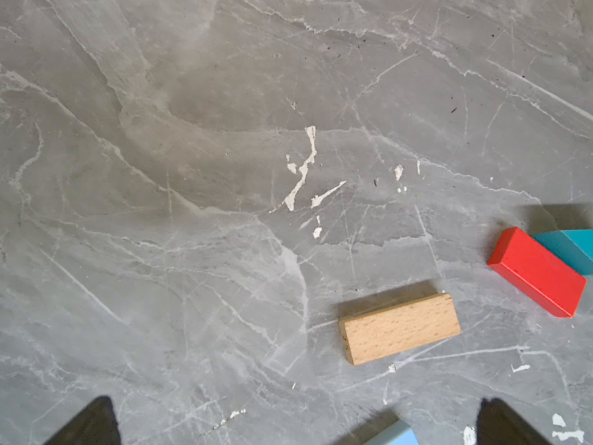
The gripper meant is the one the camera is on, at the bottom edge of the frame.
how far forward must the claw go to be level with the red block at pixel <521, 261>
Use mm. about 154 mm
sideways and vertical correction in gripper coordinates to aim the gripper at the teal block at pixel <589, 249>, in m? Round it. right 0.20 m and down 0.05 m
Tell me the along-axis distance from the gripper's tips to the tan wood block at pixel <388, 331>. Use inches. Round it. about 5 in
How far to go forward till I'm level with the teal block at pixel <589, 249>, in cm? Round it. about 15 cm
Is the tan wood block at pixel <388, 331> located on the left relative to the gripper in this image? no
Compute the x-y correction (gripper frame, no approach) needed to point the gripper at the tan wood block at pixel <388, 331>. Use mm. right 61 mm and down 83 mm
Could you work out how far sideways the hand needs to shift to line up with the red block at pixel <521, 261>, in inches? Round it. right 6 in
